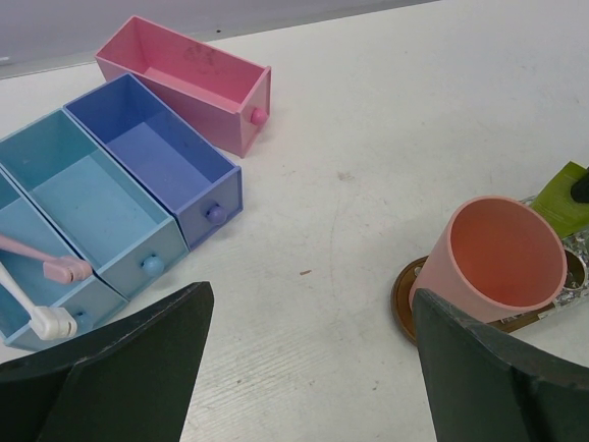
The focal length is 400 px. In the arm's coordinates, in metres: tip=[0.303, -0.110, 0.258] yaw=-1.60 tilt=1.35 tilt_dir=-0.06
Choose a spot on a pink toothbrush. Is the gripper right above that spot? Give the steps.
Pink toothbrush: pixel (66, 269)
Spot straight below the gripper: (285, 386)
Gap right in the picture: about -0.169 m
Gap up in the picture: about 0.064 m
Picture right, in the arm's axes = (cos(yaw), sin(yaw)) = (cos(-1.60), sin(-1.60)) = (-0.029, -1.000)
Picture up, in the arm's axes = (-sin(yaw), cos(yaw)) = (1.000, -0.029)
Move = gap right * picture right + gap up * picture up = -0.169 * (-0.029, -1.000) + 0.064 * (1.000, -0.029) = (0.069, 0.167) m
Target = tip + move = (0.303, -0.110) + (0.069, 0.167) = (0.372, 0.057) m
Distance to move = sqrt(0.069^2 + 0.167^2) = 0.181 m
Lined up (within 0.02 m)? 0.181 >= 0.02, so no
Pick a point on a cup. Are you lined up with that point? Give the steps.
Cup: pixel (494, 264)
Spot straight below the gripper: (285, 386)
Gap right in the picture: about 0.172 m
Gap up in the picture: about 0.094 m
Picture right, in the arm's axes = (cos(yaw), sin(yaw)) = (cos(-1.60), sin(-1.60)) = (-0.029, -1.000)
Picture up, in the arm's axes = (-sin(yaw), cos(yaw)) = (1.000, -0.029)
Move = gap right * picture right + gap up * picture up = 0.172 * (-0.029, -1.000) + 0.094 * (1.000, -0.029) = (0.089, -0.175) m
Target = tip + move = (0.303, -0.110) + (0.089, -0.175) = (0.392, -0.285) m
Distance to move = sqrt(0.089^2 + (-0.175)^2) = 0.196 m
Lined up (within 0.02 m)? 0.196 >= 0.02, so no
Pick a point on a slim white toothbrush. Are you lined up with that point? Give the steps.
Slim white toothbrush: pixel (53, 323)
Spot straight below the gripper: (285, 386)
Gap right in the picture: about -0.167 m
Gap up in the picture: about 0.023 m
Picture right, in the arm's axes = (cos(yaw), sin(yaw)) = (cos(-1.60), sin(-1.60)) = (-0.029, -1.000)
Picture up, in the arm's axes = (-sin(yaw), cos(yaw)) = (1.000, -0.029)
Move = gap right * picture right + gap up * picture up = -0.167 * (-0.029, -1.000) + 0.023 * (1.000, -0.029) = (0.028, 0.166) m
Target = tip + move = (0.303, -0.110) + (0.028, 0.166) = (0.331, 0.056) m
Distance to move = sqrt(0.028^2 + 0.166^2) = 0.168 m
Lined up (within 0.02 m)? 0.168 >= 0.02, so no
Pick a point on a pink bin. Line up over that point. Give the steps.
Pink bin: pixel (218, 91)
Spot straight below the gripper: (285, 386)
Gap right in the picture: about -0.102 m
Gap up in the picture: about 0.336 m
Picture right, in the arm's axes = (cos(yaw), sin(yaw)) = (cos(-1.60), sin(-1.60)) = (-0.029, -1.000)
Picture up, in the arm's axes = (-sin(yaw), cos(yaw)) = (1.000, -0.029)
Move = gap right * picture right + gap up * picture up = -0.102 * (-0.029, -1.000) + 0.336 * (1.000, -0.029) = (0.339, 0.092) m
Target = tip + move = (0.303, -0.110) + (0.339, 0.092) = (0.642, -0.018) m
Distance to move = sqrt(0.339^2 + 0.092^2) = 0.351 m
Lined up already (within 0.02 m)? 0.351 >= 0.02, so no
